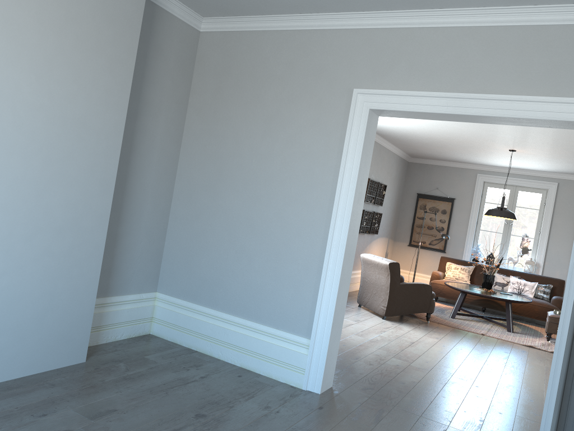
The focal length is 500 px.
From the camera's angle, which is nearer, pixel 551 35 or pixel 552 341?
pixel 551 35

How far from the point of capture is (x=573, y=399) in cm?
283

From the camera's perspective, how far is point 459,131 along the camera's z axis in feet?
23.1

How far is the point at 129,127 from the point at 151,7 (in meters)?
0.93

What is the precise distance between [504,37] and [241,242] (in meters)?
2.36

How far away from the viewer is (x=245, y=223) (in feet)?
13.0

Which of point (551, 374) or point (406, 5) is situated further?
point (406, 5)

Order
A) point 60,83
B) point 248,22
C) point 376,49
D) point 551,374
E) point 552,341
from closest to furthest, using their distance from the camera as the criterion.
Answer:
point 551,374 → point 60,83 → point 376,49 → point 248,22 → point 552,341

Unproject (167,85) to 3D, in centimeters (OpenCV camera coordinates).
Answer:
(-98, -104, 407)

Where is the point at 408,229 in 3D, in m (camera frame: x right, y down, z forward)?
(2.59, 0.36, 10.59)

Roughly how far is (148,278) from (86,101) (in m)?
1.70

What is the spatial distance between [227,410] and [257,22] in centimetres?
290

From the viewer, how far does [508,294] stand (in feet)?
25.8

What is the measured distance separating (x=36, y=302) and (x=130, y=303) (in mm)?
1097

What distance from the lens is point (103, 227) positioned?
338 centimetres

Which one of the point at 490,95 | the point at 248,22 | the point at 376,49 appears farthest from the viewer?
the point at 248,22

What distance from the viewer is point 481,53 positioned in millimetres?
3217

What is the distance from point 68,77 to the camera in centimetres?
297

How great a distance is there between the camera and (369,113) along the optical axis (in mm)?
3544

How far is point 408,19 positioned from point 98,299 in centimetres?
304

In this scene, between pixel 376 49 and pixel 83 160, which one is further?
pixel 376 49

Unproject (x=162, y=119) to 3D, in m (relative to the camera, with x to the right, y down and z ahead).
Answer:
(-1.02, -0.76, 4.09)

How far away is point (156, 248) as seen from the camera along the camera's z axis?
4.26 meters
